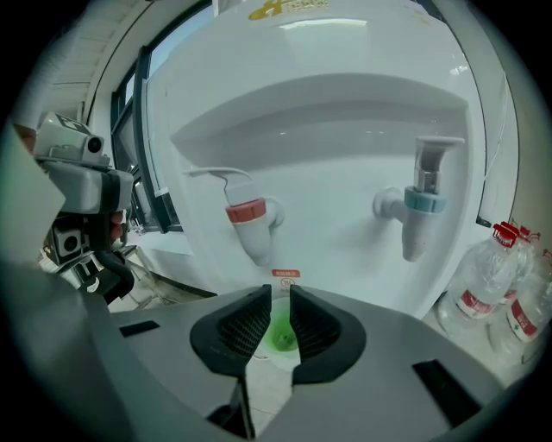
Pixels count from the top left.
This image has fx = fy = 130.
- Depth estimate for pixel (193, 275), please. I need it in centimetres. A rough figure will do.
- 89 centimetres
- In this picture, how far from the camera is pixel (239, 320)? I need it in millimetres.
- 68 millimetres
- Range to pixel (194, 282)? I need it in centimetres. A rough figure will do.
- 92 centimetres
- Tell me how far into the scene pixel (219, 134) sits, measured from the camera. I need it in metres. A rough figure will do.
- 0.20 metres
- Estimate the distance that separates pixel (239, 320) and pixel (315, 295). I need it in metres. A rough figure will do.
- 0.05 metres
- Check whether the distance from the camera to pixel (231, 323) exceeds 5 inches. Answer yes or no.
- no
